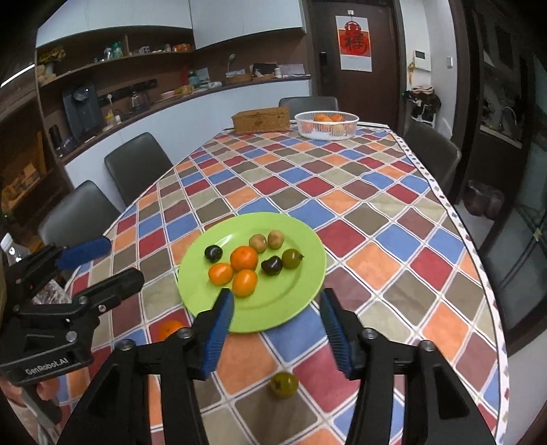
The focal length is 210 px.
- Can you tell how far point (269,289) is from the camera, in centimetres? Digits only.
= 27.7
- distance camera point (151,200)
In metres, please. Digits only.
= 0.534
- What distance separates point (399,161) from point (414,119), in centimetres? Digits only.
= 156.1
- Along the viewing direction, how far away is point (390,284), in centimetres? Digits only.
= 25.9
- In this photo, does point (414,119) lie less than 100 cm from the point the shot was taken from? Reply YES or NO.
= NO
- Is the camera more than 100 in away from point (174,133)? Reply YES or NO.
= NO
